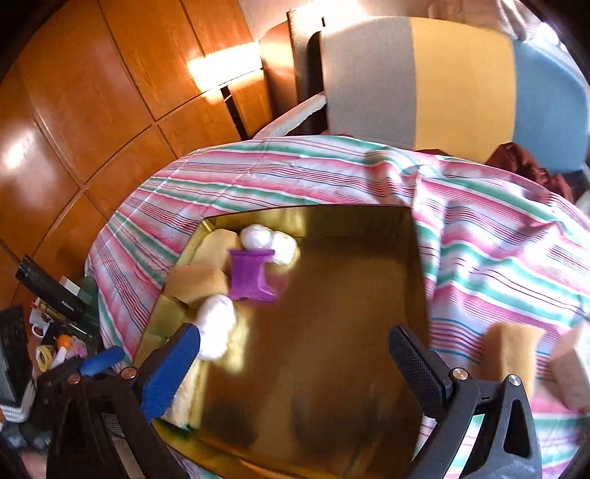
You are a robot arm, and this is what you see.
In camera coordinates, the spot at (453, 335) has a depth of 16.2 centimeters.
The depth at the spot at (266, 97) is 106.8 centimeters.
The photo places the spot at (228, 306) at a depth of 22.8 centimeters.
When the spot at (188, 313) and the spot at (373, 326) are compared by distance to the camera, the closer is the spot at (373, 326).
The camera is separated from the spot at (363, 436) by 14.3 centimeters.
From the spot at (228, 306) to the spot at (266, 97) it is 129.7 centimeters.
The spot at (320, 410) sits 16.7 centimeters from the camera.
